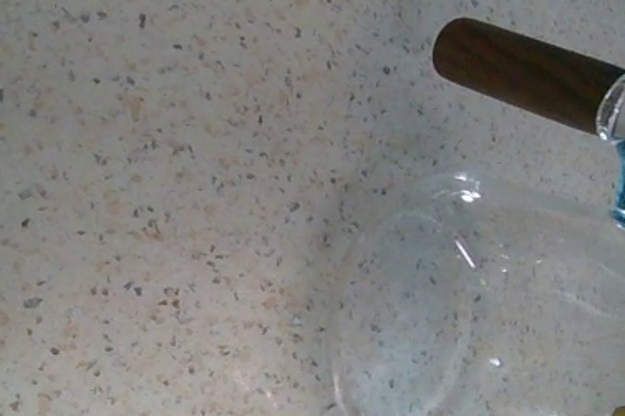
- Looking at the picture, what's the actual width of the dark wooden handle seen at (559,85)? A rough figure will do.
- About 2 cm, judging by the image.
